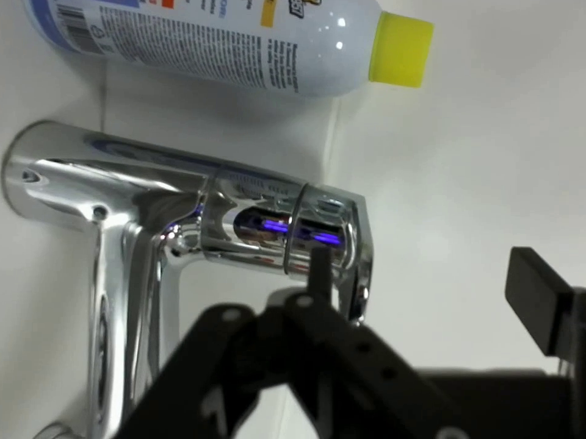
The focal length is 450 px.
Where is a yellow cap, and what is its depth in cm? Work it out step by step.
Location: (403, 34)
Edges: (373, 45), (426, 57)
Apparent size = sqrt((426 - 373)^2 + (57 - 45)^2) = 54 px
True size: about 2.8 cm
Distance = focal length * true size / apparent size = 450 * 2.8 / 54 = 23.3 cm
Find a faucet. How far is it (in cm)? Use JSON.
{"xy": [170, 208], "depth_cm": 22.8}
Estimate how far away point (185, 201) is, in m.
0.229
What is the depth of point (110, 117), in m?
0.298
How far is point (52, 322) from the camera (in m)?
0.292
